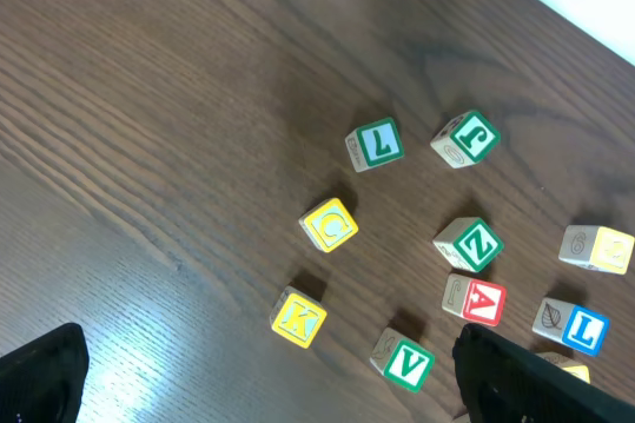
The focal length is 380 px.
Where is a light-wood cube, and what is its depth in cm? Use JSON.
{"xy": [468, 242], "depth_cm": 28.1}
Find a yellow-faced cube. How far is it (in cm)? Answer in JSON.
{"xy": [329, 224], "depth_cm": 27.5}
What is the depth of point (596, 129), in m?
0.323
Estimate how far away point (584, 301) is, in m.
0.317
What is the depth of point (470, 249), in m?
0.281
